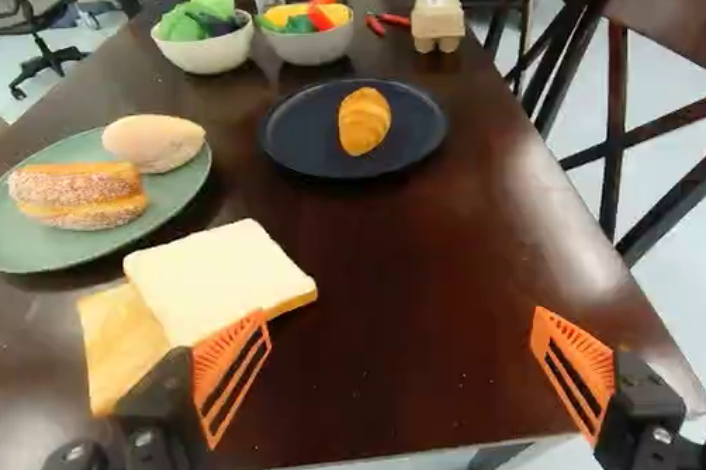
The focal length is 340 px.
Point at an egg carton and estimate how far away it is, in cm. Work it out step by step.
Pixel: (438, 21)
Endpoints: (411, 22), (464, 22)
Apparent span = 464 − 411 = 53 px
Real span ≈ 9.8 cm
Depth = focal length × real span ÷ apparent span = 340 × 9.8 ÷ 53 = 62.9 cm
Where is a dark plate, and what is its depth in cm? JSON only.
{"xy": [301, 154], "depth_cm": 43.0}
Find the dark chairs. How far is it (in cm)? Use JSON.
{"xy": [702, 35], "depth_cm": 40.0}
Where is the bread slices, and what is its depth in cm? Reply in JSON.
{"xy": [225, 276], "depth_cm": 27.3}
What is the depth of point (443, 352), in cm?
26.6
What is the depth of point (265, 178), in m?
0.41
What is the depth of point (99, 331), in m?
0.25
